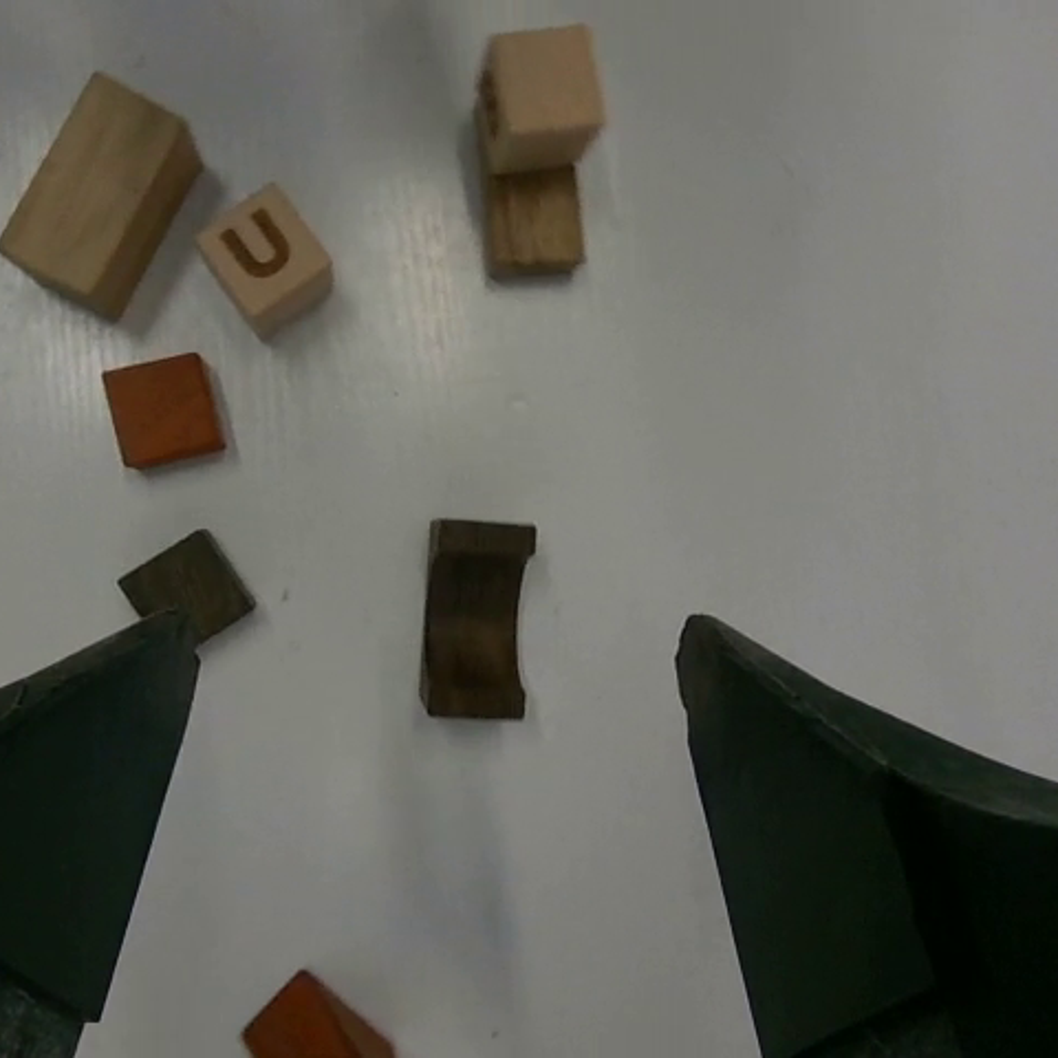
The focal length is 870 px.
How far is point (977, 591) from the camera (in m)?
0.312
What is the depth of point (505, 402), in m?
0.289
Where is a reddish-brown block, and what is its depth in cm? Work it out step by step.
Position in the image: (162, 402)
Edges: (115, 422), (214, 399)
Apparent size = √((214 - 115)² + (422 - 399)²) = 102 px
Real size ≈ 3.0 cm
Depth = focal length · real size / apparent size = 870 · 3.0 / 102 = 25.6 cm
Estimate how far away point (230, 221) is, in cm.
24.9
